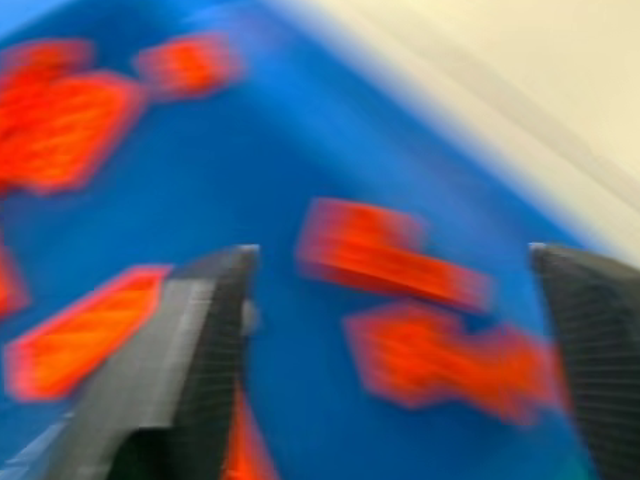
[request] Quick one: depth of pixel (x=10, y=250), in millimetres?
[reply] 232 mm from the camera.
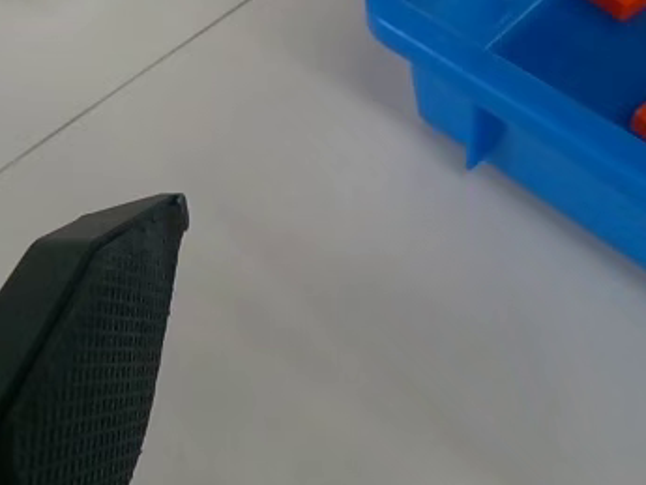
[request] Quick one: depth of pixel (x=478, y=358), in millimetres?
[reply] 211 mm from the camera.
